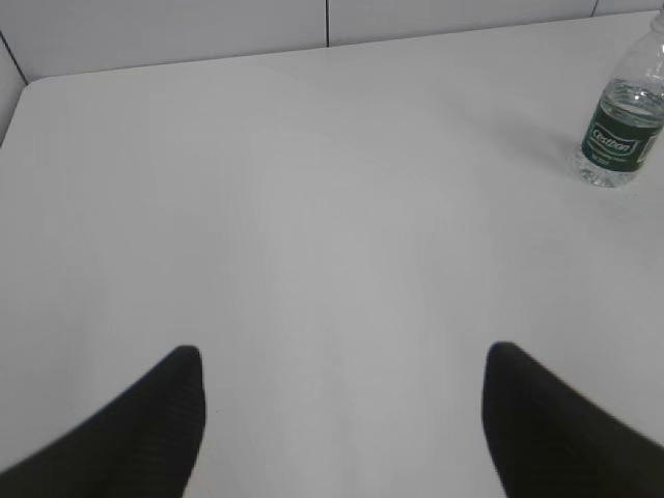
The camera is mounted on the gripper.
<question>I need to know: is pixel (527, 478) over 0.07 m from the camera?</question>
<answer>yes</answer>
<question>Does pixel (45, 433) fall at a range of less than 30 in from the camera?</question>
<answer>yes</answer>
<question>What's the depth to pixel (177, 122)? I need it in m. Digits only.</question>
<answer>0.580</answer>
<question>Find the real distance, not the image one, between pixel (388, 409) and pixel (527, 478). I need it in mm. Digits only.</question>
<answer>269</answer>
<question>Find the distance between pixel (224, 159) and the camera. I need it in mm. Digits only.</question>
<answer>537</answer>
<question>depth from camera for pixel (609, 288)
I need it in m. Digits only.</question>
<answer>0.416</answer>
